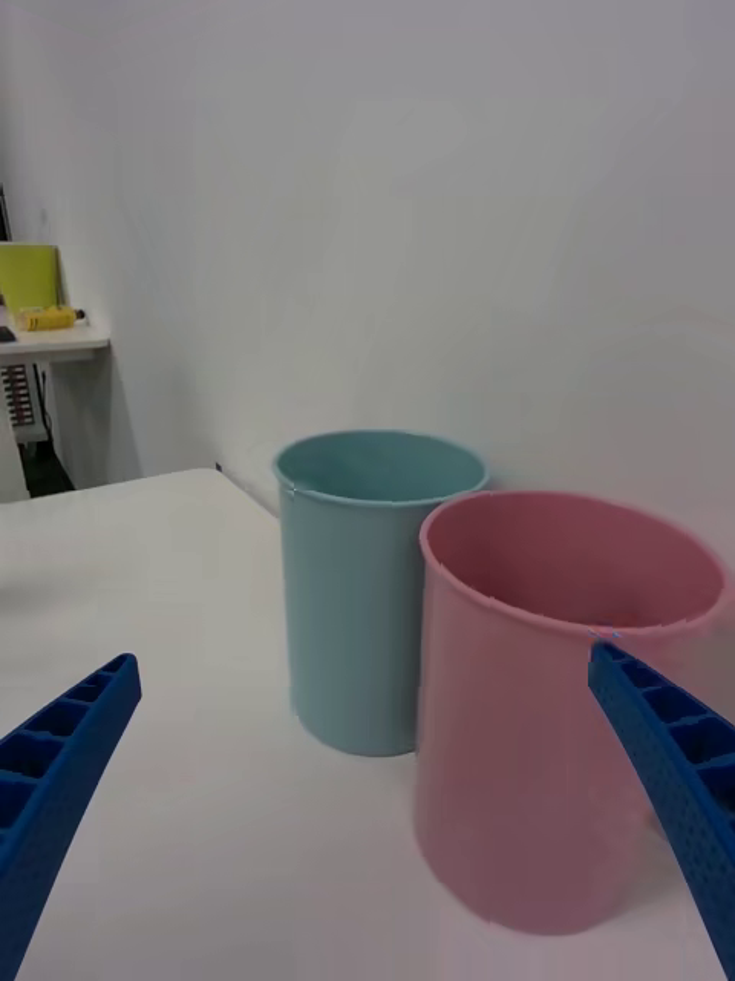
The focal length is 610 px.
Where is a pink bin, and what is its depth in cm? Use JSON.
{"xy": [565, 738], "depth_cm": 29.2}
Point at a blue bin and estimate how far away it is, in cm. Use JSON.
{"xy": [369, 598], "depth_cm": 41.6}
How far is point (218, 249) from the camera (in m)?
0.892
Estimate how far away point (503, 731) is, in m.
0.307
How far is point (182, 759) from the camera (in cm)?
46.7
